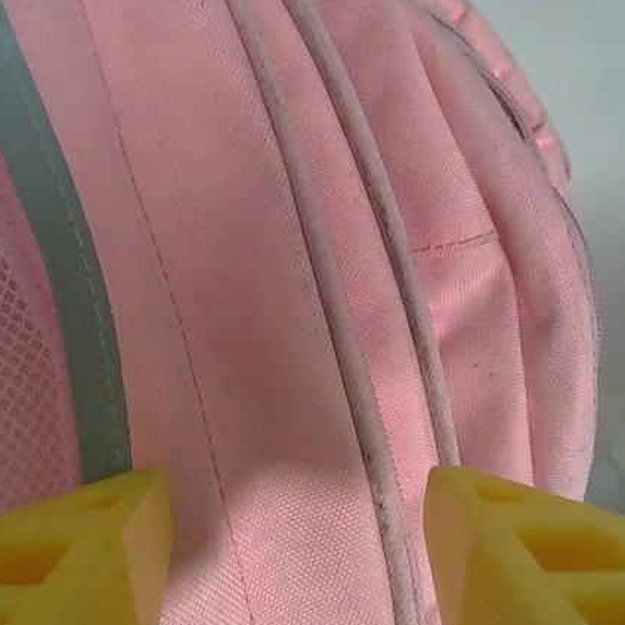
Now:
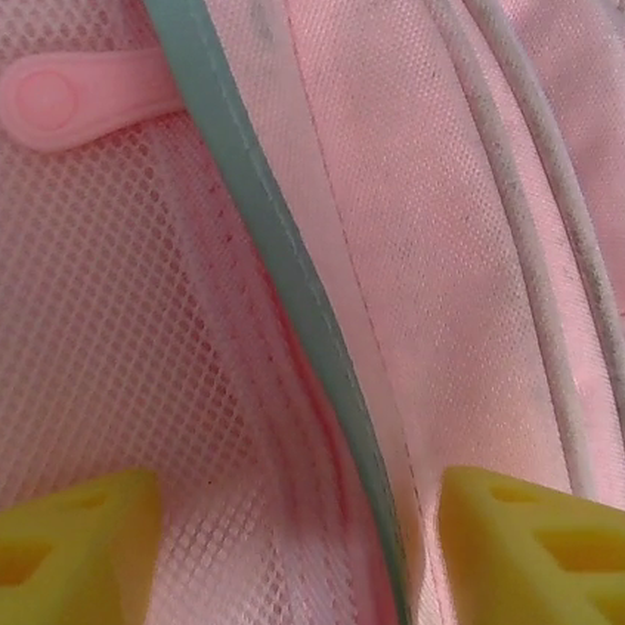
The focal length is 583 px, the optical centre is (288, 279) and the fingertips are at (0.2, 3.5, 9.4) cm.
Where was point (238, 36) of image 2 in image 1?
out of view
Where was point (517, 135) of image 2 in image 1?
[305, 77]
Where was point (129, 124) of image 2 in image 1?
out of view
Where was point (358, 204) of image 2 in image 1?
[136, 115]
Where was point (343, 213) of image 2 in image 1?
[121, 121]
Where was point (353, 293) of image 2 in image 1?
[127, 190]
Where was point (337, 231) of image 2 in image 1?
[113, 136]
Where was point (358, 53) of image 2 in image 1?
out of view
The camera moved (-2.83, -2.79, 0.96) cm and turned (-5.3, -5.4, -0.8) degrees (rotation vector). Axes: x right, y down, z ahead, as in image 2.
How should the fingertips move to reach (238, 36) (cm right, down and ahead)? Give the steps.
Match in image 1: out of view, so can't triangulate
Depth ≈ 8.1 cm
Right of the camera = (x − centre x) × depth / focal length = (238 − 288) × 8.1 / 583 = -0.7 cm
Down from the camera = (y − centre y) × depth / focal length = (36 − 279) × 8.1 / 583 = -3.4 cm
Offset = (right, down, depth) − fingertips = (-0.7, -3.4, 8.1) − (0.2, 3.5, 9.4) = (-0.9, -6.9, -1.3) cm
Between the fingers? no
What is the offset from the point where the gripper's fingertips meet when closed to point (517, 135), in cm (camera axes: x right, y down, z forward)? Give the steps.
Match in image 1: (305, 77)
Lens distortion: small
Without the rotation = (305, 77) rotated by (5.3, 5.4, 0.8) degrees = (365, 13)
Parallax in x = 365 − 517 = -152 px
Pixels from centre = 365 − 288 = 77 px
Depth = (focal length × move right − pixels from centre × move ahead) / parallax = (583 × (-2.83) − 77 × 0.96) / (-152) = (-1649.89 − 73.92) / (-152) = -1723.81 / (-152) = 11.3 cm
Right of the camera = (x − centre x) × depth / focal length = (517 − 288) × 11.3 / 583 = 4.4 cm
Down from the camera = (y − centre y) × depth / focal length = (135 − 279) × 11.3 / 583 = -2.8 cm
Offset = (right, down, depth) − fingertips = (4.4, -2.8, 11.3) − (0.2, 3.5, 9.4) = (4.2, -6.3, 1.9) cm
Between the fingers? no
